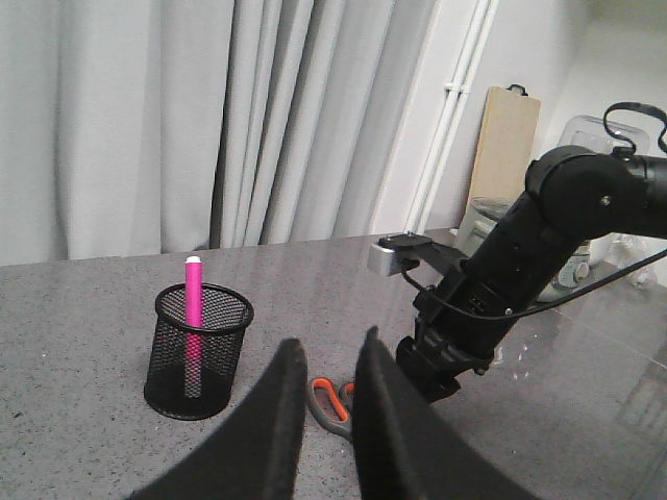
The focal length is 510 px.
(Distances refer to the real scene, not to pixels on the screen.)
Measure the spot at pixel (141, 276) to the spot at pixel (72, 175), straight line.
15.1 centimetres
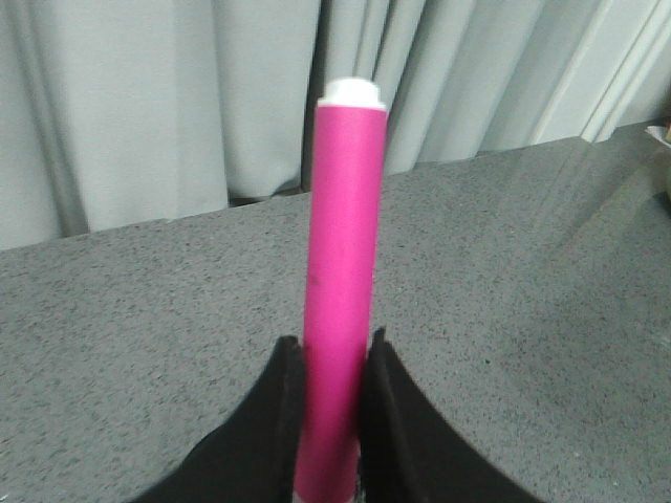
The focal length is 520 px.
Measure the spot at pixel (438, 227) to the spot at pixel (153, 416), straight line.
34.0 centimetres
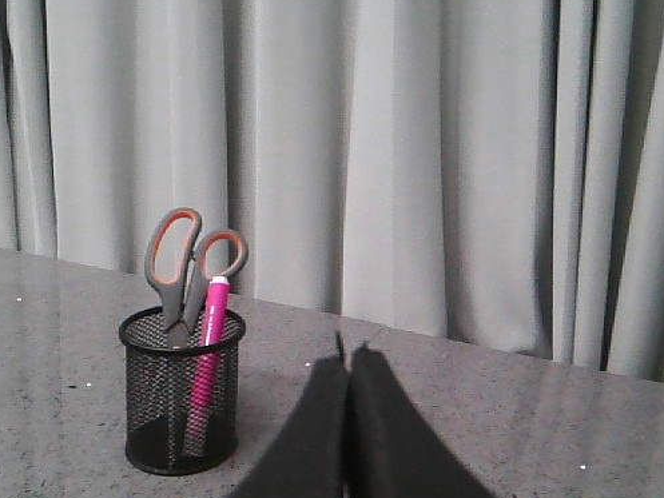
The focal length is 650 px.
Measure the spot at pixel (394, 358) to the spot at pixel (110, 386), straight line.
27.2 centimetres
